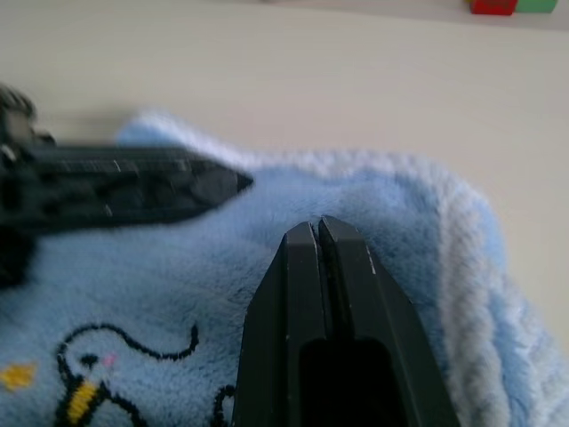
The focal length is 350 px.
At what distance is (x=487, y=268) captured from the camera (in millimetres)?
78

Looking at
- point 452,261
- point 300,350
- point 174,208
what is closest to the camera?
point 300,350

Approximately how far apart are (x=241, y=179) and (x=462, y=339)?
0.081 meters

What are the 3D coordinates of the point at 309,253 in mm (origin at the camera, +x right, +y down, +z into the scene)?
(6, 9, 76)

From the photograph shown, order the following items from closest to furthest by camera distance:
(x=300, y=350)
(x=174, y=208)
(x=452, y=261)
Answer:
1. (x=300, y=350)
2. (x=452, y=261)
3. (x=174, y=208)

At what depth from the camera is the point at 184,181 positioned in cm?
11.6

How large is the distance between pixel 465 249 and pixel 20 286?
122 mm

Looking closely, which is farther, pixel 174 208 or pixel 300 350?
pixel 174 208

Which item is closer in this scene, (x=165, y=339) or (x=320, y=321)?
(x=320, y=321)

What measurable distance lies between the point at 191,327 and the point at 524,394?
2.93 inches

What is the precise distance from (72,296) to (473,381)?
0.340ft

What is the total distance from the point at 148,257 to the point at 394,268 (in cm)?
7.3

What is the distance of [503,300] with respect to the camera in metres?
0.073

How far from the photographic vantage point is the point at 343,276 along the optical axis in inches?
2.67

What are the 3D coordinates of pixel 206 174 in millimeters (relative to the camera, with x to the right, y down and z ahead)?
(-25, -13, 119)

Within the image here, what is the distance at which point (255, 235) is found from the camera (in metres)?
0.110

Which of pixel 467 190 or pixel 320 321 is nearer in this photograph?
pixel 320 321

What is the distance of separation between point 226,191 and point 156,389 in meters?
0.063

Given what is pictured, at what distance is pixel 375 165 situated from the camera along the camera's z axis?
109mm

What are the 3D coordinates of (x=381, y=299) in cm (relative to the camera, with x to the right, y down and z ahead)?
(1.8, 1.6, 6.4)

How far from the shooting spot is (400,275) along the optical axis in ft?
0.291

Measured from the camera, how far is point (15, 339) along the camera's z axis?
92 millimetres

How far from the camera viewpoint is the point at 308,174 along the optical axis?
0.118 metres
